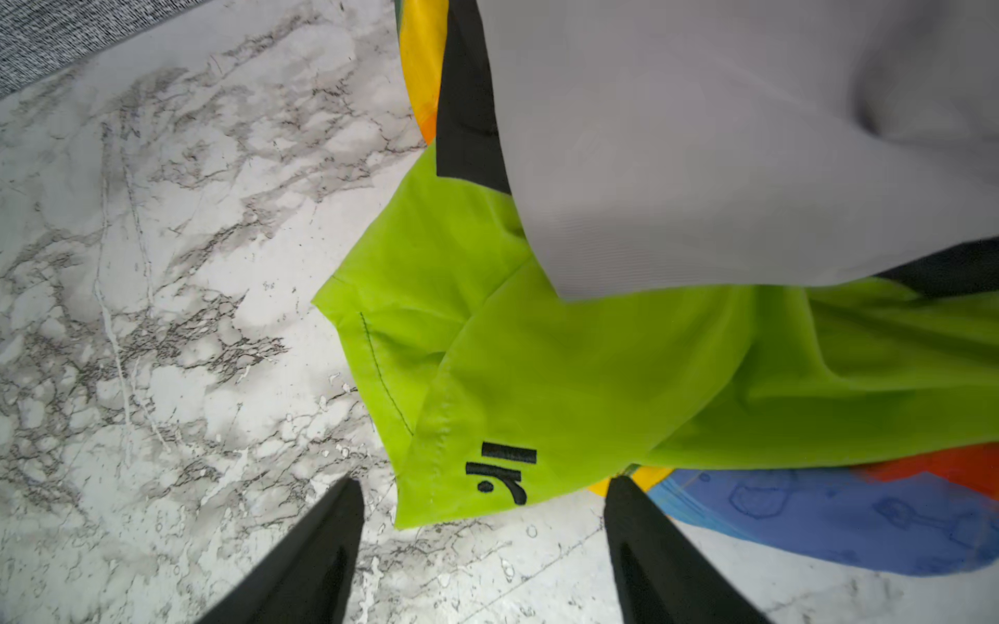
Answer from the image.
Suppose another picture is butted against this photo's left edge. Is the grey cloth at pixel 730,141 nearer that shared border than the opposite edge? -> No.
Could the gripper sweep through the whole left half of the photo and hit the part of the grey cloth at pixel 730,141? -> No.
